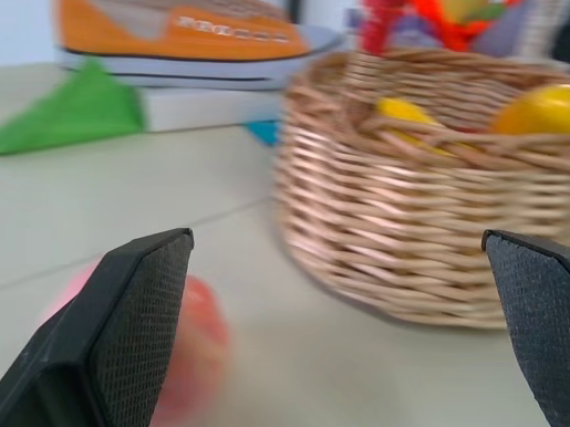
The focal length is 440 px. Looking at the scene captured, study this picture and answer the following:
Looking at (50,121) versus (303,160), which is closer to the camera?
(303,160)

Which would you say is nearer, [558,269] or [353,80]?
[558,269]

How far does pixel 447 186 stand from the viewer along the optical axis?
0.590ft

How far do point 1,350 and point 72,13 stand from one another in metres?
0.320

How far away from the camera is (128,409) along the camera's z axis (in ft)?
0.228

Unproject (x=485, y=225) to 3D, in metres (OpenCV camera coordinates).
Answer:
(0.086, 0.005, 0.183)

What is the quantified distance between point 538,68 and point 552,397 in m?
0.280

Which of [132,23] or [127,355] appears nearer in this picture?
[127,355]

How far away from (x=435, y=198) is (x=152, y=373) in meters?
0.141

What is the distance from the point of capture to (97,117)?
39.5 cm

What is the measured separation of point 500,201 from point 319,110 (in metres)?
0.090

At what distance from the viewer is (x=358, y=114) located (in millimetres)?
190

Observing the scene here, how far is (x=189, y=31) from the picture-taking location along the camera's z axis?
42.0 centimetres

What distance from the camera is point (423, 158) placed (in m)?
0.176

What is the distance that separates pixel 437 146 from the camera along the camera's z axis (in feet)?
0.576

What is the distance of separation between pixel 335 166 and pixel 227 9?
0.306m

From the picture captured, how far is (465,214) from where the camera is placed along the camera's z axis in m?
0.183

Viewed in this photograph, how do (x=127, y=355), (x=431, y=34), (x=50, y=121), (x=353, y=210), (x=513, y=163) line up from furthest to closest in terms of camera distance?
(x=431, y=34) → (x=50, y=121) → (x=353, y=210) → (x=513, y=163) → (x=127, y=355)

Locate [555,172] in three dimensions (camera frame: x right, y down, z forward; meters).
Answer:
(0.110, -0.017, 0.172)

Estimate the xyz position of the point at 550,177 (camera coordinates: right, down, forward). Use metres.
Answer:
(0.107, -0.015, 0.172)

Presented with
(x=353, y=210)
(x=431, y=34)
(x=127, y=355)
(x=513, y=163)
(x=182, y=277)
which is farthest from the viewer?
(x=431, y=34)

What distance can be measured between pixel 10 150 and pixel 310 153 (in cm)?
27.8

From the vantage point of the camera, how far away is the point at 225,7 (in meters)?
0.435
